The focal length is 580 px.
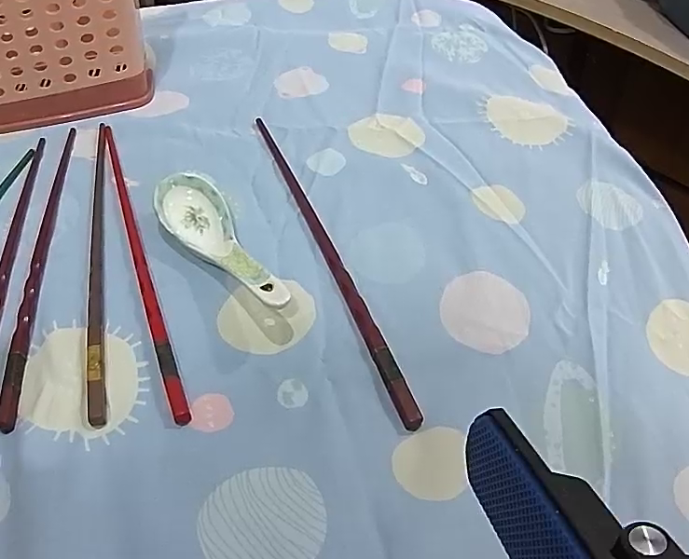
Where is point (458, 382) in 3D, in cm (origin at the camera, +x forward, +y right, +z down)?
(25.2, 5.1, 4.5)

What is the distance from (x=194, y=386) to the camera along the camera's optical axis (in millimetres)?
242

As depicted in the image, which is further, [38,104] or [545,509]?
[38,104]

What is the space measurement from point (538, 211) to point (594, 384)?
4.67 inches

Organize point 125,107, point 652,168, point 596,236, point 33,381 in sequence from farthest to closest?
point 652,168
point 125,107
point 596,236
point 33,381

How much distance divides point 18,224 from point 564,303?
1.009 feet

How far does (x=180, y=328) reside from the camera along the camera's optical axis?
26.2 centimetres

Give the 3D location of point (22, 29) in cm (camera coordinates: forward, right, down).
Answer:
(32.5, -21.5, -17.4)

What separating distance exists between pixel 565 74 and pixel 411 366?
600mm

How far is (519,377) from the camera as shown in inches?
9.98

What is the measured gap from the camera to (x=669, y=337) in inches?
10.57

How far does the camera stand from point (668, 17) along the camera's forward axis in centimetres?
61.4

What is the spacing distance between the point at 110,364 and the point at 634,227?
1.000 feet

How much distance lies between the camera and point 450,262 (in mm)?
300

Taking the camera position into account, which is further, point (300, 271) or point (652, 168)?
point (652, 168)

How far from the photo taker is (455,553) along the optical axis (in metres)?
0.195

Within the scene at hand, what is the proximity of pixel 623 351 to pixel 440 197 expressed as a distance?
138 millimetres

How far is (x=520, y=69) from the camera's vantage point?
45.2 centimetres

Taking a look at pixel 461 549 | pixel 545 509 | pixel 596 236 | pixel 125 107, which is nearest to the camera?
pixel 545 509

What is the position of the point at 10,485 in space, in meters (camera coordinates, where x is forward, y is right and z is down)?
(0.194, -0.130, 0.086)

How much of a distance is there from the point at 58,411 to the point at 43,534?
5.8cm

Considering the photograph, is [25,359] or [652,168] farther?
[652,168]

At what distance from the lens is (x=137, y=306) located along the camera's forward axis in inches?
10.60
